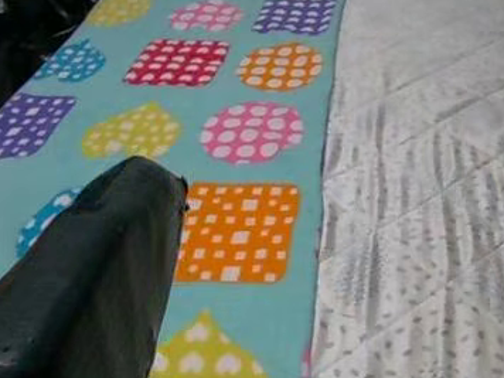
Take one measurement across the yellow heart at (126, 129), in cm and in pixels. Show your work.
Actual size ≈ 11.9 cm
Endpoints: (88, 131), (180, 128)
Size in the image = √((180 - 88)² + (131 - 128)²) = 92 px
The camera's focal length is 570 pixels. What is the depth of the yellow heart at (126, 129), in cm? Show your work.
Distance from the camera = focal length × actual size / size in the image = 570 × 11.9 / 92 = 73.7 cm
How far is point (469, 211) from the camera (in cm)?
60.5
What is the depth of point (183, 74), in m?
0.83
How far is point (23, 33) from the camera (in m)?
1.02
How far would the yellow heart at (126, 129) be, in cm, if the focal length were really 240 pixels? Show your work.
Distance from the camera = focal length × actual size / size in the image = 240 × 11.9 / 92 = 31.0 cm
